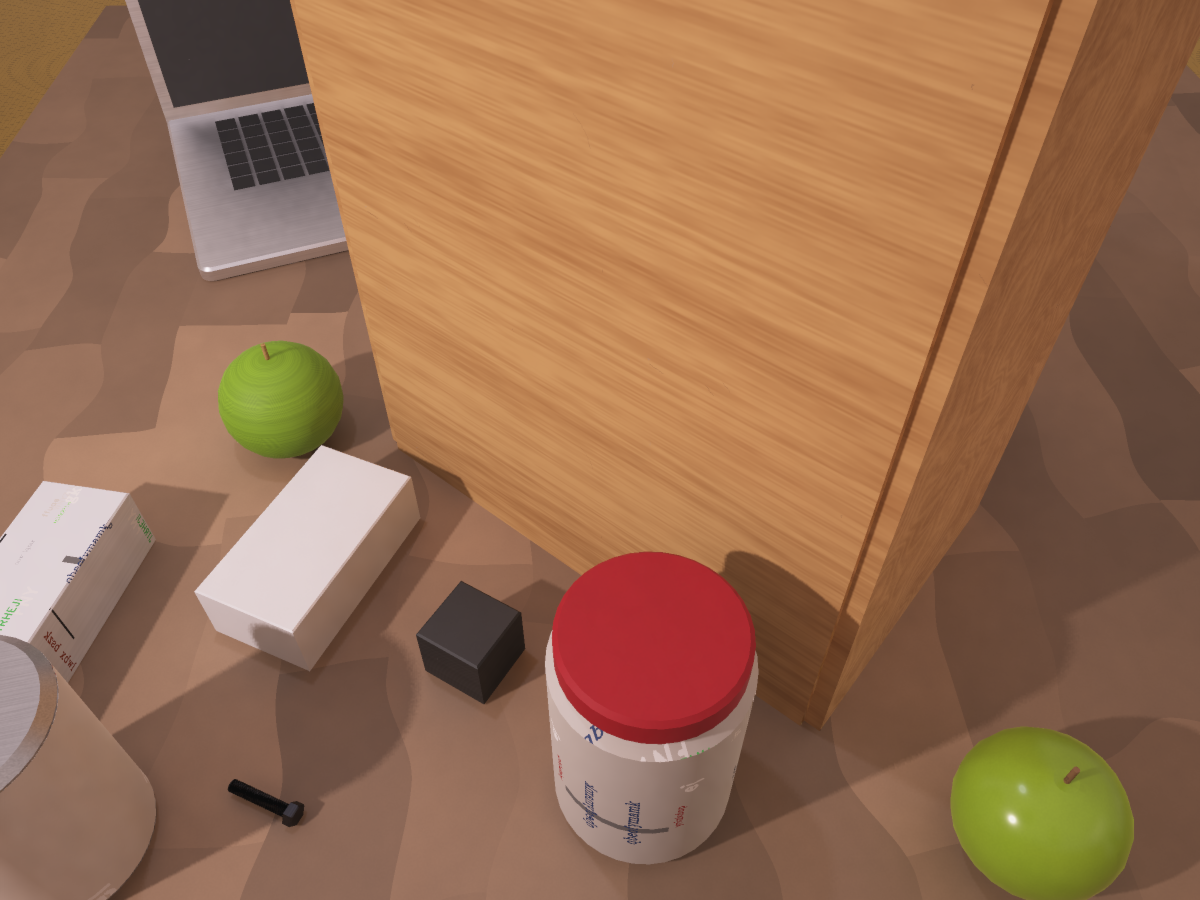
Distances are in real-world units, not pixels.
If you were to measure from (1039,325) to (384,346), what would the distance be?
0.309 meters

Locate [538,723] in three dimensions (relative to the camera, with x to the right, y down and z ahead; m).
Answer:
(-0.029, 0.128, 0.442)

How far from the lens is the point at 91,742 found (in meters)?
0.356

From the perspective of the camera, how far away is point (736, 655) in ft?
1.067

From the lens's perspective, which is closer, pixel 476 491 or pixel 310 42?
pixel 310 42

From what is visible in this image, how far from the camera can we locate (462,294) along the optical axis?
1.355 ft

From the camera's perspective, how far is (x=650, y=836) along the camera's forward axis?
1.215 ft

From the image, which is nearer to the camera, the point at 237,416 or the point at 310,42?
the point at 310,42

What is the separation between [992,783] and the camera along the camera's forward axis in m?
0.369

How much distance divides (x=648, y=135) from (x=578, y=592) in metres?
0.159

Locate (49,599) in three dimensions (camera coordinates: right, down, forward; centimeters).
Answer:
(-25.6, 6.9, 44.0)

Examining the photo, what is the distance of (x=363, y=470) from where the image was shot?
0.499 m

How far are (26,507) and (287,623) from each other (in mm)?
159

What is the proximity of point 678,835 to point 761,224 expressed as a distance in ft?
0.786

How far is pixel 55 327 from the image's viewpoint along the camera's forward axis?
2.076 ft

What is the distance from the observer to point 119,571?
19.06 inches

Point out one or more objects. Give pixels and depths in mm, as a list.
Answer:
- jar [648, 703]: 313 mm
- box [311, 556]: 462 mm

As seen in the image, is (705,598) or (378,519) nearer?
(705,598)
